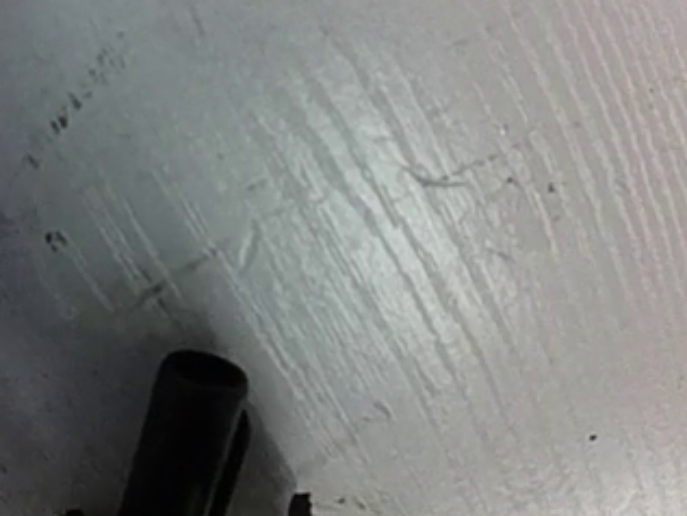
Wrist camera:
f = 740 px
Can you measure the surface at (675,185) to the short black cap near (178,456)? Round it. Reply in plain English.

Going straight from the surface at (675,185) to the short black cap near (178,456) covers 8 centimeters.

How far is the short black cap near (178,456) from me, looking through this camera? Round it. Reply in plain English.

The camera sees the short black cap near (178,456) at a depth of 9 centimeters.

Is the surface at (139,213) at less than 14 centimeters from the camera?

Yes

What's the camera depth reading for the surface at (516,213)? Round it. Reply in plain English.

The depth of the surface at (516,213) is 10 centimeters.

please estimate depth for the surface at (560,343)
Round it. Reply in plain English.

The image puts the surface at (560,343) at a depth of 11 centimeters.

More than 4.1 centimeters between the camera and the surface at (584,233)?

Yes

